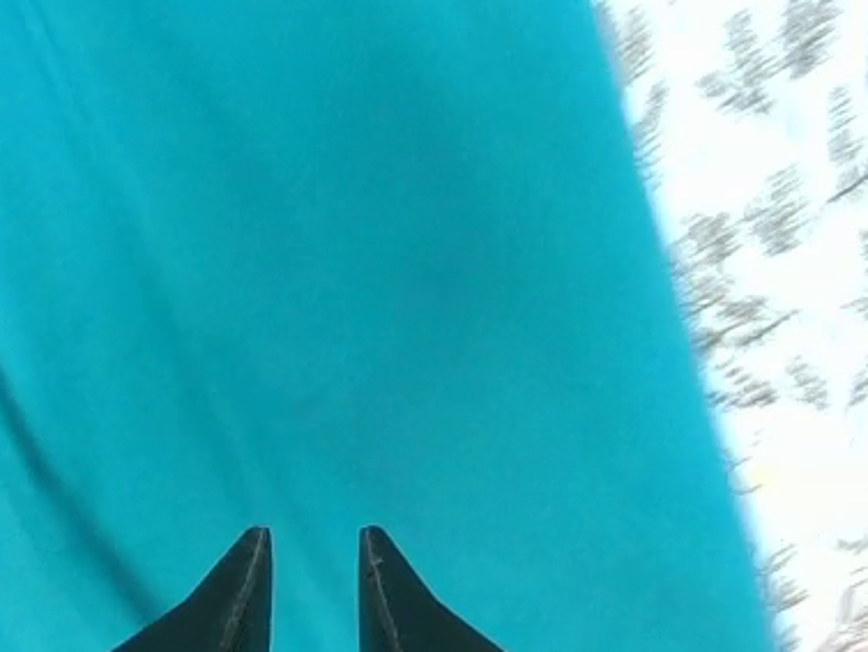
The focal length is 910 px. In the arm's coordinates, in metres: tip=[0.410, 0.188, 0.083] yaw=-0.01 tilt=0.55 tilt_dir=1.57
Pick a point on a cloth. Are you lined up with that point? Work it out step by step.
Cloth: at (107, 222)
Going straight down, the gripper lands at: (316, 417)
Offset right in the image ≈ -0.045 m
Offset up in the image ≈ 0.046 m
Image right, in the arm's axes = (cos(yaw), sin(yaw)) = (cos(-0.01), sin(-0.01)) = (1.000, -0.010)
Image up, in the arm's axes = (-sin(yaw), cos(yaw)) = (0.010, 1.000)
Move = offset right · image right + offset up · image up = -0.045 · (1.000, -0.010) + 0.046 · (0.010, 1.000) = (-0.045, 0.046) m
New position = tip + move = (0.410, 0.188) + (-0.045, 0.046) = (0.365, 0.234) m
Distance to move = √((-0.045)² + 0.046²) = 0.064 m
Lined up (within 0.02 m)? 0.064 ≥ 0.02, so no
